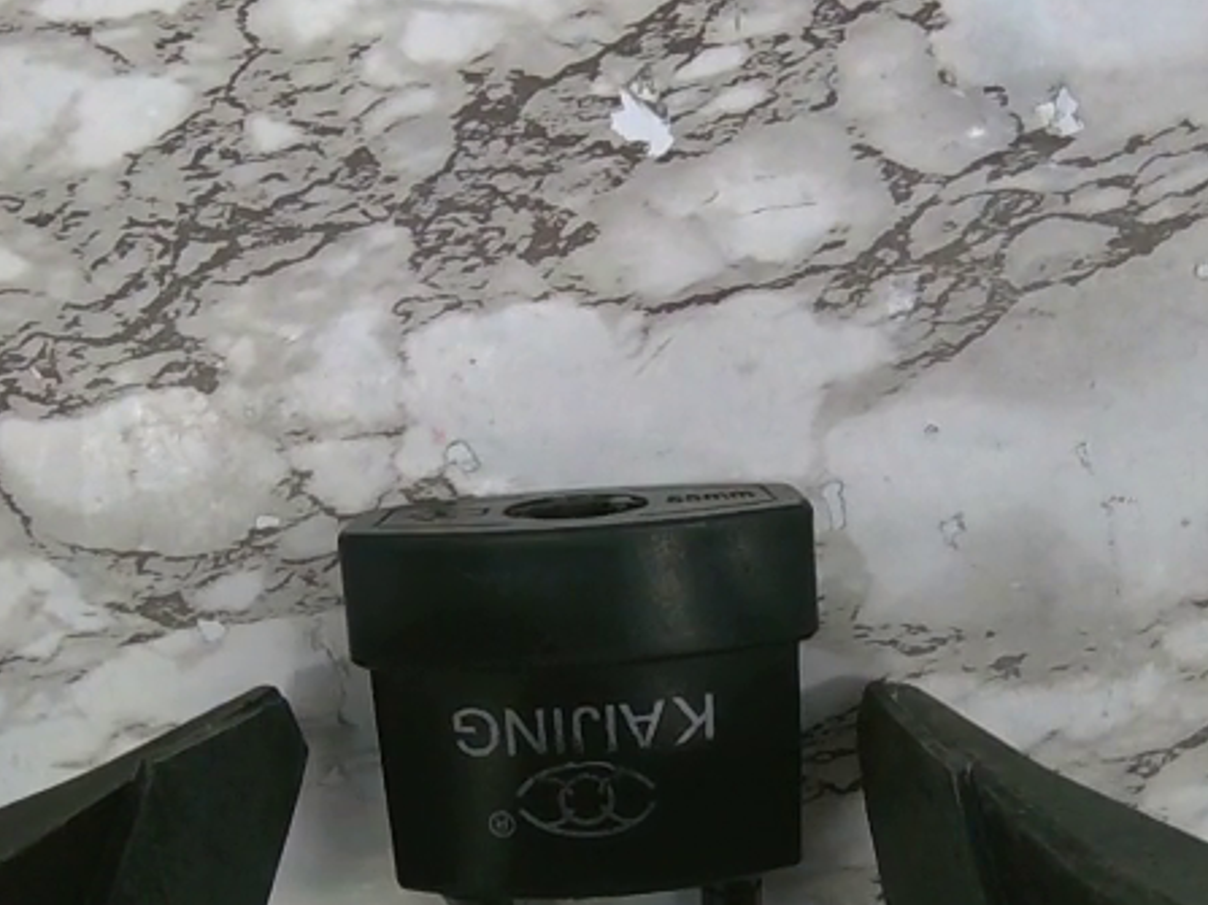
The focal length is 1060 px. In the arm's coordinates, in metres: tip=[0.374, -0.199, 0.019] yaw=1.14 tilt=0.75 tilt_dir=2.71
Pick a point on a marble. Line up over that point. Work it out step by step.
Marble: at (1047, 239)
Where the gripper would land: (577, 707)
Offset right in the picture ≈ 0.064 m
Offset up in the picture ≈ 0.064 m
Picture right, in the arm's axes = (cos(yaw), sin(yaw)) = (cos(1.14), sin(1.14)) = (0.418, 0.909)
Picture up, in the arm's axes = (-sin(yaw), cos(yaw)) = (-0.909, 0.418)
Move = offset right · picture right + offset up · picture up = 0.064 · (0.418, 0.909) + 0.064 · (-0.909, 0.418) = (-0.031, 0.085) m
Goal = tip + move = (0.374, -0.199) + (-0.031, 0.085) = (0.343, -0.114) m
Distance to move = √((-0.031)² + 0.085²) = 0.090 m
Lined up to begin with (within 0.02 m)? 0.090 ≥ 0.02, so no
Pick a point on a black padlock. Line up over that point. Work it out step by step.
Black padlock: at (579, 655)
Where the gripper would land: (577, 707)
Offset right in the picture ≈ 0.002 m
Offset up in the picture ≈ 0.013 m
Picture right, in the arm's axes = (cos(yaw), sin(yaw)) = (cos(1.14), sin(1.14)) = (0.418, 0.909)
Picture up, in the arm's axes = (-sin(yaw), cos(yaw)) = (-0.909, 0.418)
Move = offset right · picture right + offset up · picture up = 0.002 · (0.418, 0.909) + 0.013 · (-0.909, 0.418) = (-0.011, 0.007) m
Goal = tip + move = (0.374, -0.199) + (-0.011, 0.007) = (0.363, -0.192) m
Distance to move = √((-0.011)² + 0.007²) = 0.013 m
Lined up to begin with (within 0.02 m)? 0.013 < 0.02, so yes
